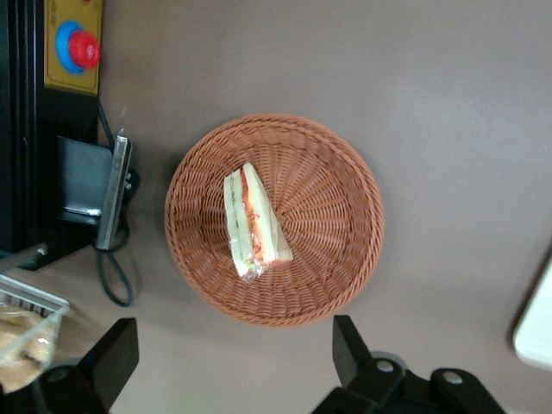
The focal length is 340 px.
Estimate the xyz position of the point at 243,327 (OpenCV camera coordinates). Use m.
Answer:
(-0.057, 0.189, 0.544)

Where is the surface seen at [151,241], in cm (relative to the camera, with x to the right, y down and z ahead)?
(-20.1, 4.8, 52.8)

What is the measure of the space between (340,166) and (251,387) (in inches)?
15.90

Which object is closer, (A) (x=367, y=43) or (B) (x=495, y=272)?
(A) (x=367, y=43)

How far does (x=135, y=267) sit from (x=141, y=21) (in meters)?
0.364

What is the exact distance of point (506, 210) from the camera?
0.458m

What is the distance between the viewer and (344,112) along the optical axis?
453 mm

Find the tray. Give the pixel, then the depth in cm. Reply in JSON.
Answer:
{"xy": [536, 323], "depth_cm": 48.6}

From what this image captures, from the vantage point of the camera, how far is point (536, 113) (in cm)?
42.8

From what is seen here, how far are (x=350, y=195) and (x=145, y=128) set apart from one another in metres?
0.311

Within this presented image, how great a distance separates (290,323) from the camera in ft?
1.549

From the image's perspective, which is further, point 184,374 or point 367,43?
point 184,374

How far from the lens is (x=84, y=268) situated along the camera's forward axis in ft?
1.809

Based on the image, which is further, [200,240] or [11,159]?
[200,240]

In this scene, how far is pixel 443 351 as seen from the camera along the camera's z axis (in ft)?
1.691

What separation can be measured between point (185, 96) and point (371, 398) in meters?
0.466

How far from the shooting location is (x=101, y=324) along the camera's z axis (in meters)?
0.573

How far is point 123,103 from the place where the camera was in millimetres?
483
